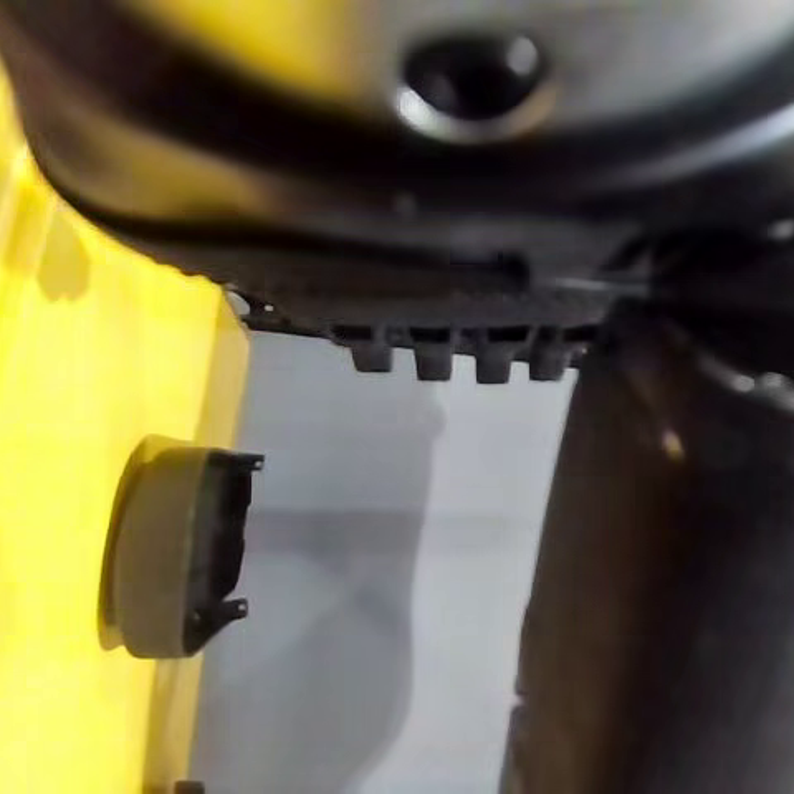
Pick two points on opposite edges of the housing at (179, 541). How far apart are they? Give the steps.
True size: about 13.1 cm
Edges: (166, 660), (190, 446)
Size in pixels = sqrt((190 - 166)^2 + (660 - 446)^2) = 215 px
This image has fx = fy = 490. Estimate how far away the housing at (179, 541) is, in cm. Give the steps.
Distance = focal length * true size / size in pixels = 490 * 13.1 / 215 = 29.9 cm
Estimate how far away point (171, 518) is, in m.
0.295
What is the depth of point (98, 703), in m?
0.280
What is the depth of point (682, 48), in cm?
4.0
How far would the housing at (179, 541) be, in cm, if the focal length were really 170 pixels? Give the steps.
Distance = focal length * true size / size in pixels = 170 * 13.1 / 215 = 10.4 cm
